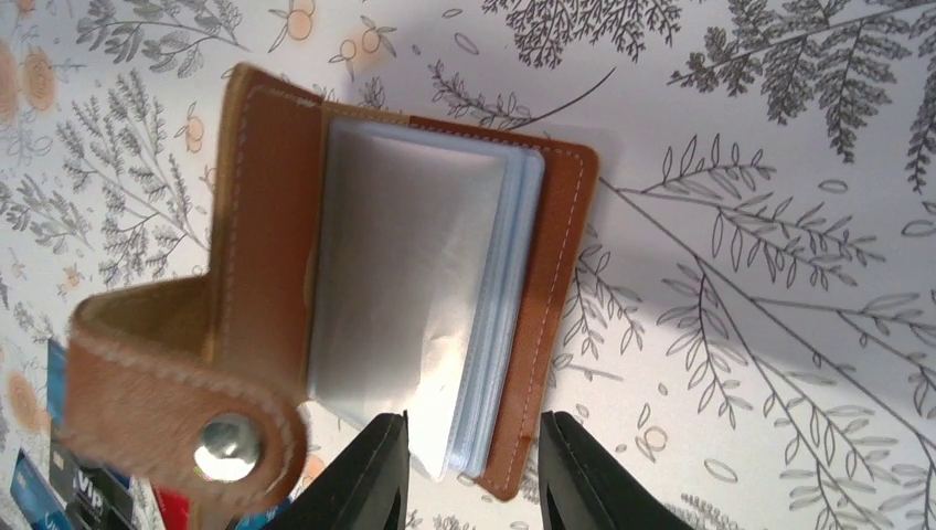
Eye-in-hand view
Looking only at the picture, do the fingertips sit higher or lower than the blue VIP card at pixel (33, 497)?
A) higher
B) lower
A)
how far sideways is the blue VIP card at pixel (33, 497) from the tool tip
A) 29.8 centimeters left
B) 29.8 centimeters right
A)
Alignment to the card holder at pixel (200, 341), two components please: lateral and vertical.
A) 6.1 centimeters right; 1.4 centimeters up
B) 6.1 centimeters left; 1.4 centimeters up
B)
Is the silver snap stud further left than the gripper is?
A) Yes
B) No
A)
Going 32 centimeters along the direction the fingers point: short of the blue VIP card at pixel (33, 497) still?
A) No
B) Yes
A)
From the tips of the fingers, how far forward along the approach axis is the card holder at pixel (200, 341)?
1.2 centimeters
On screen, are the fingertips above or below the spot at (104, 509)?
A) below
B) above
B)
